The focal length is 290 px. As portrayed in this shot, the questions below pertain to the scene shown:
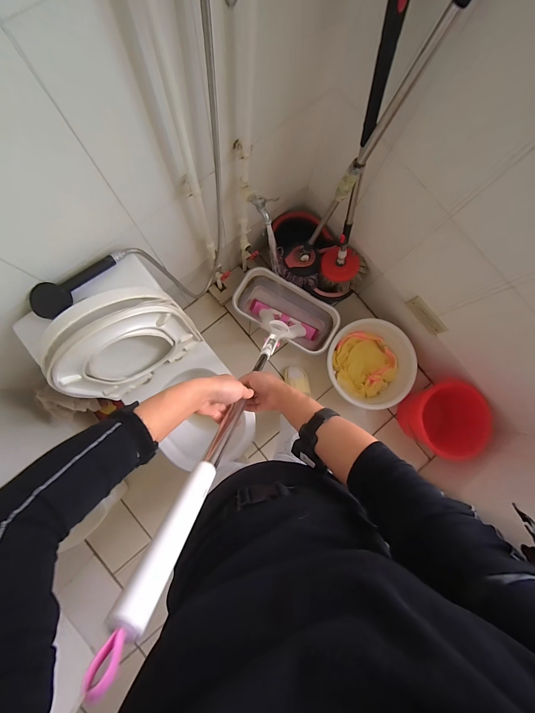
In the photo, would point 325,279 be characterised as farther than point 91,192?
Yes

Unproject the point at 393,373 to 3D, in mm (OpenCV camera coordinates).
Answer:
(549, 74, 1256)

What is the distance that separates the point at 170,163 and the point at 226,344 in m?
0.790

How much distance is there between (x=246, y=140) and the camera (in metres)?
0.663

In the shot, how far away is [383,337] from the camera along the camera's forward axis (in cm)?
124.9

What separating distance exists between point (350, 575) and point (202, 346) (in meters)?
0.821

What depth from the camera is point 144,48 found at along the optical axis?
1.395 ft

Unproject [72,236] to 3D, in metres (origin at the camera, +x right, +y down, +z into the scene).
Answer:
(-0.421, -0.261, 0.621)

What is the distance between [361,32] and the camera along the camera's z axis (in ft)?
2.117

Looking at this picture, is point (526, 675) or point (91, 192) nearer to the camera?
point (526, 675)

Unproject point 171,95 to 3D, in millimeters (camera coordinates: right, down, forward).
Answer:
(-155, -422, 464)

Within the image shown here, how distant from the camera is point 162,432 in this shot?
34.8 centimetres

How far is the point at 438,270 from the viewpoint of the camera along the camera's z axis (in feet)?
2.938

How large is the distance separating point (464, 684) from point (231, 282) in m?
1.281

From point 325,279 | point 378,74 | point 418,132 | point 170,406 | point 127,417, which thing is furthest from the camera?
point 325,279

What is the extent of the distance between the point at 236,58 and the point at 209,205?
0.322 m

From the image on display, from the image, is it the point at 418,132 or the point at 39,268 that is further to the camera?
the point at 418,132

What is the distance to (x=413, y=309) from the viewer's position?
108.6 centimetres

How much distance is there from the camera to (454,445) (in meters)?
1.157

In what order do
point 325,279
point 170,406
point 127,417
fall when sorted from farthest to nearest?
point 325,279 > point 170,406 > point 127,417

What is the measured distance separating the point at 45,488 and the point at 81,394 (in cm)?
54.0

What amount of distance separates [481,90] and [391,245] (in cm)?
44.5

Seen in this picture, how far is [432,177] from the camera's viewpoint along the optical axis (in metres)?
0.725
